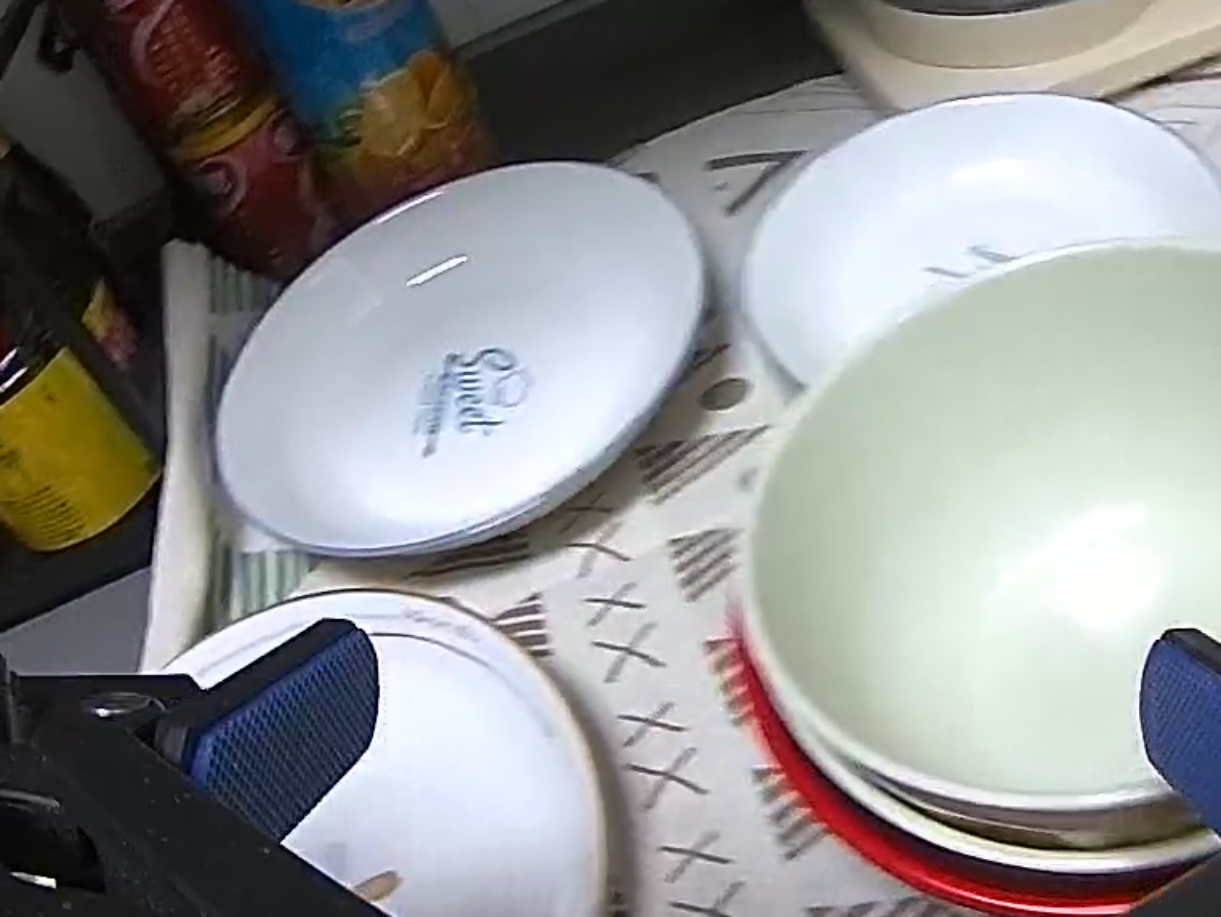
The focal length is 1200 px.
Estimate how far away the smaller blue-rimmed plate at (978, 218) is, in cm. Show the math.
Actual size: about 17.8 cm
Edge pixels: (737, 292), (1181, 138)
Apparent size = sqrt((1181 - 737)^2 + (292 - 138)^2) = 470 px
Depth = focal length * actual size / apparent size = 1200 * 17.8 / 470 = 45.4 cm
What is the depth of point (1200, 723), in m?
0.115
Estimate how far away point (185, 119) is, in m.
0.506
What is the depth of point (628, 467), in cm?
42.6
